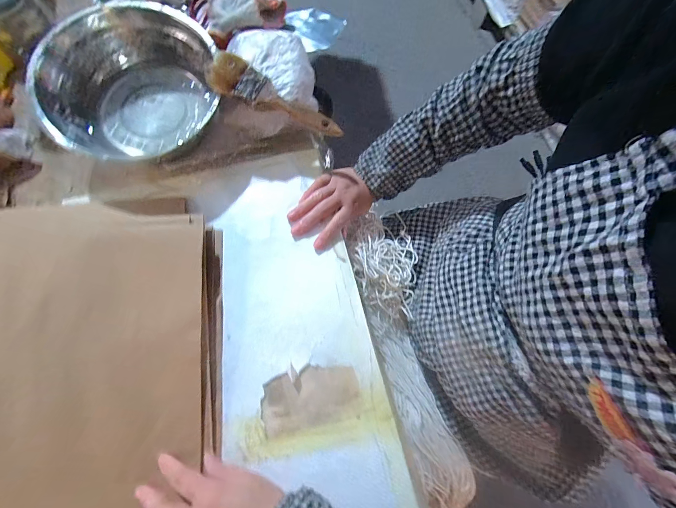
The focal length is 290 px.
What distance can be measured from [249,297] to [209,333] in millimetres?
63

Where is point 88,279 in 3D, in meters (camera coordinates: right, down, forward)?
(-0.293, 0.030, 0.343)

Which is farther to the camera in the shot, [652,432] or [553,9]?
[553,9]

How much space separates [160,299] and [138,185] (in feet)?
0.626

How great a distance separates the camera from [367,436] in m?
0.341

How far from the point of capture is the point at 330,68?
1.259 metres

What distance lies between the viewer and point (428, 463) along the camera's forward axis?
400mm

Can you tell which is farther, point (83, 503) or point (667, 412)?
point (83, 503)

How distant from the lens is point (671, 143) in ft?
0.482

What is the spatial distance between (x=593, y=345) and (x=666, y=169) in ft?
0.351

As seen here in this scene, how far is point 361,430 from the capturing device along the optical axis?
342mm

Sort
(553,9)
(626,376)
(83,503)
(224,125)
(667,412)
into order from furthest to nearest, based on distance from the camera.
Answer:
1. (553,9)
2. (224,125)
3. (83,503)
4. (626,376)
5. (667,412)

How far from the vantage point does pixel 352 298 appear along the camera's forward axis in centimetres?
38.9

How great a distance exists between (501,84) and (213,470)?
0.480m

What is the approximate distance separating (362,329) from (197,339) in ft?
0.654

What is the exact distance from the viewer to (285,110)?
0.397m

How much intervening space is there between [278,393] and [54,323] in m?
0.260

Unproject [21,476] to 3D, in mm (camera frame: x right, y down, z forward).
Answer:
(-315, 222, 292)

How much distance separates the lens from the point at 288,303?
383 mm

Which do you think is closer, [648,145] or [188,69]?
[648,145]

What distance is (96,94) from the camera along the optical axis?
0.437 metres

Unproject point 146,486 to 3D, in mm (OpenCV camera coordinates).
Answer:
(-198, 241, 303)

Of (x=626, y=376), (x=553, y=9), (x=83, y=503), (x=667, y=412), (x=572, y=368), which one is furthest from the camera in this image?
(x=553, y=9)
